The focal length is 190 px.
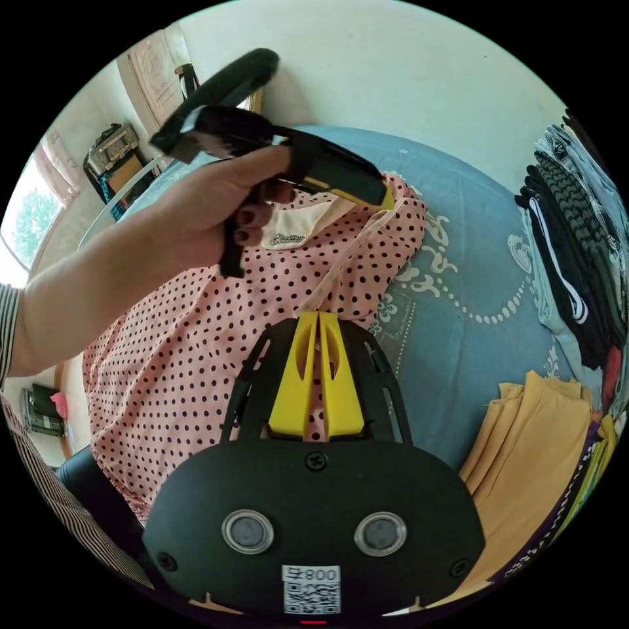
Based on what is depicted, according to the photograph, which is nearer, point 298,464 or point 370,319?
point 298,464

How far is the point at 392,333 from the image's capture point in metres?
0.212

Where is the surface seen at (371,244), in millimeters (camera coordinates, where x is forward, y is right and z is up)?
(236, 73, 107)

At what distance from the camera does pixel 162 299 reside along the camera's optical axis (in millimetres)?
269

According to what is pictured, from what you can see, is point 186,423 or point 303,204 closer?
point 186,423

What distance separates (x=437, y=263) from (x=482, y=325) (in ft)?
0.372

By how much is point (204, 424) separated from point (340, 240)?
1.036ft

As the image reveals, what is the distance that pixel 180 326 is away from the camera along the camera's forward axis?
9.34 inches

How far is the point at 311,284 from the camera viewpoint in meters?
0.233

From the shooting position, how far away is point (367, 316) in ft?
0.703

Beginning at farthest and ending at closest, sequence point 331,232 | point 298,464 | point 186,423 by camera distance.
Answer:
1. point 331,232
2. point 186,423
3. point 298,464

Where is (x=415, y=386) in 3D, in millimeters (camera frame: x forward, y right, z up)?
(187, 111, -73)

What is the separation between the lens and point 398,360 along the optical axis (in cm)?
20.0

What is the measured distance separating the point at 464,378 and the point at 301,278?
9.73 inches

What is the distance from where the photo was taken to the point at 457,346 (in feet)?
0.641

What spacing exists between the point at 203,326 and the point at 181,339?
0.047m

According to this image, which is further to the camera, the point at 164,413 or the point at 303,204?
the point at 303,204

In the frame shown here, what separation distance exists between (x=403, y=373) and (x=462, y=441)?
123 millimetres

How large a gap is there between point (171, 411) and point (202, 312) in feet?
0.509

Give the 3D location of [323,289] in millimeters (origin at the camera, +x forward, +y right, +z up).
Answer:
(212, 6, 38)

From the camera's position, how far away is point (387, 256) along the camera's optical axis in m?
0.230

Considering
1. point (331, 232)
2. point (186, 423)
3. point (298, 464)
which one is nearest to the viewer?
point (298, 464)

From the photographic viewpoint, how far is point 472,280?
8.81 inches
